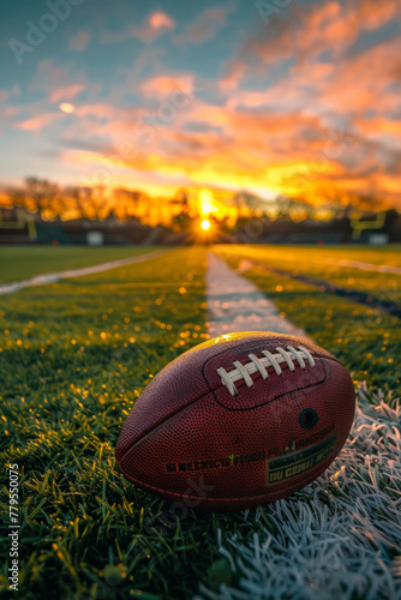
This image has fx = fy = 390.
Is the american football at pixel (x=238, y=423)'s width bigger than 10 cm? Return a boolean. True
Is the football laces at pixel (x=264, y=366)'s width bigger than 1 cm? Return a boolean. True
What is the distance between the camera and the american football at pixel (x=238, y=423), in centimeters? 38.2 cm.
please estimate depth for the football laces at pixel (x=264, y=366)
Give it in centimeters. 41.0 cm.
